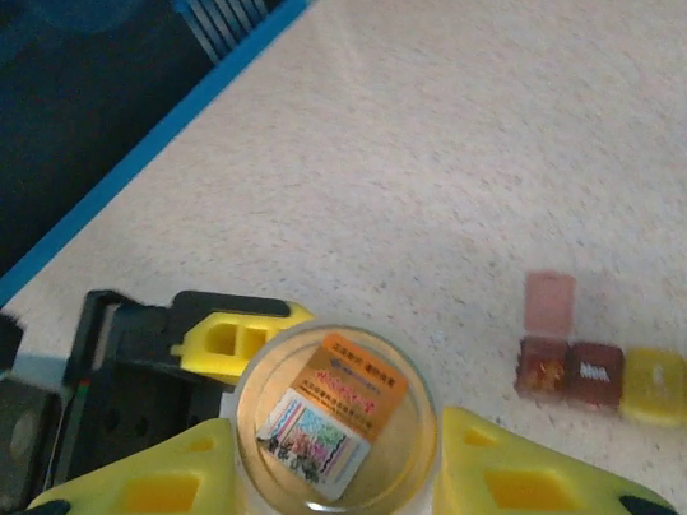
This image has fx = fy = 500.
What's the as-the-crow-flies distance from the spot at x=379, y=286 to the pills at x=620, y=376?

0.181 m

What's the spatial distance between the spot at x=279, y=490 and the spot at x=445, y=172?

0.394 m

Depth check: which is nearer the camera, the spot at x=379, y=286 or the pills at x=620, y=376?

The pills at x=620, y=376

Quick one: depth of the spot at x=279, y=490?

0.084 m

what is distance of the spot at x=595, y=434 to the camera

0.291 m

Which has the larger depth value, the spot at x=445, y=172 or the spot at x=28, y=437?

The spot at x=445, y=172

